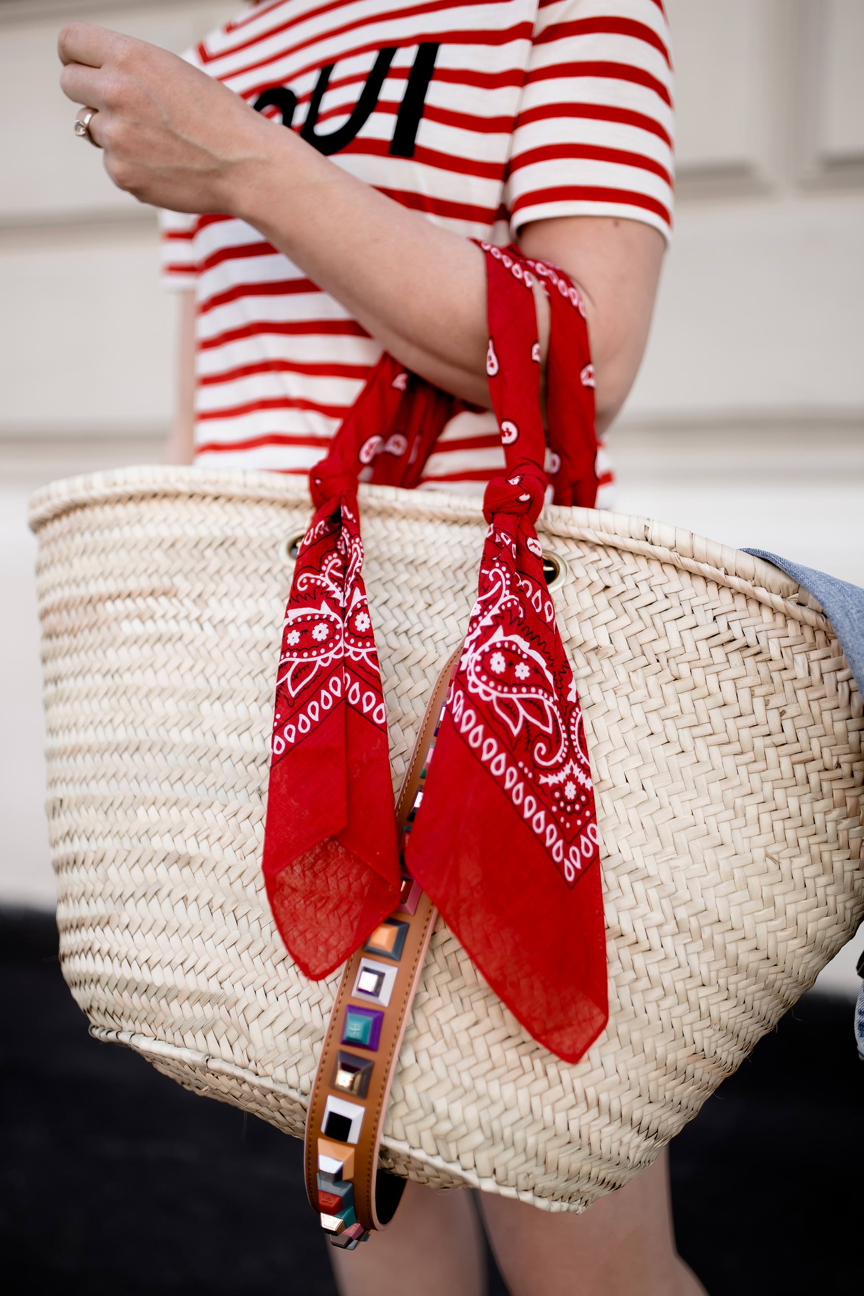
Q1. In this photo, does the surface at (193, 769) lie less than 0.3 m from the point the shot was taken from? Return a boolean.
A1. false

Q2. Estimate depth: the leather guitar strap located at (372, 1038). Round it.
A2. 0.60 m

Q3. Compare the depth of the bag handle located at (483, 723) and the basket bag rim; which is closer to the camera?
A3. the bag handle

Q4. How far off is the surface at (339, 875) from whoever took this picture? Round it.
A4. 0.62 m

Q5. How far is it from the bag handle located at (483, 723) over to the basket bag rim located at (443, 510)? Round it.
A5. 0.16 m

